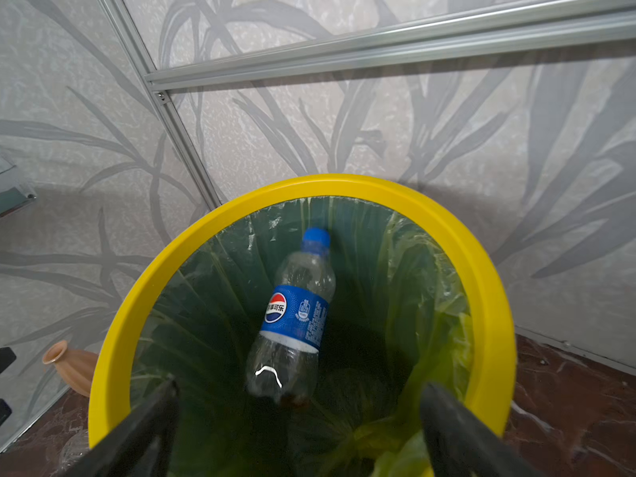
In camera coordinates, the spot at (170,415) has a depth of 3in.
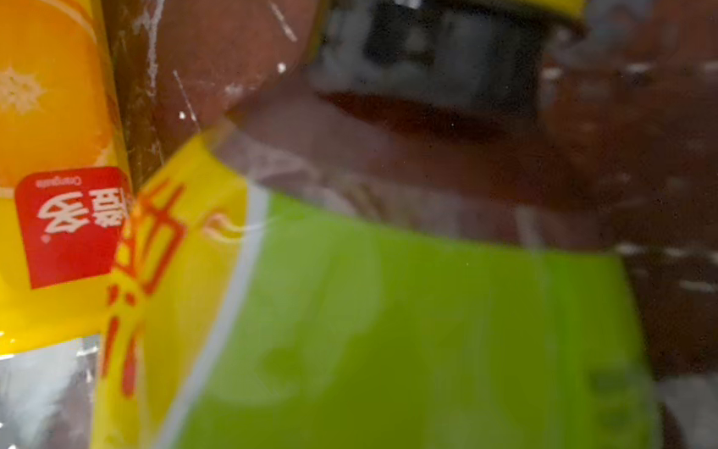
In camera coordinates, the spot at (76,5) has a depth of 5in.
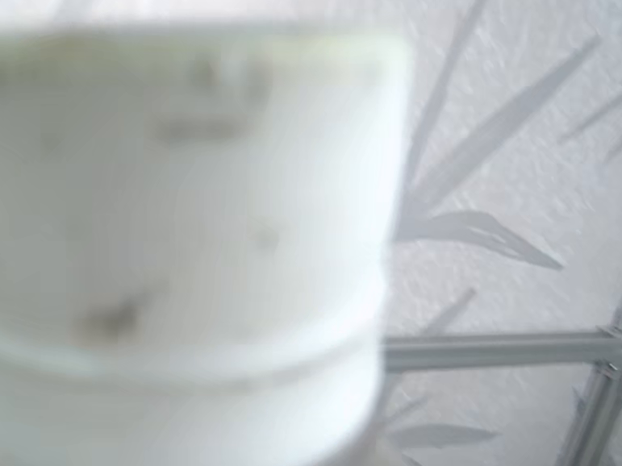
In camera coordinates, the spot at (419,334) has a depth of 27in.
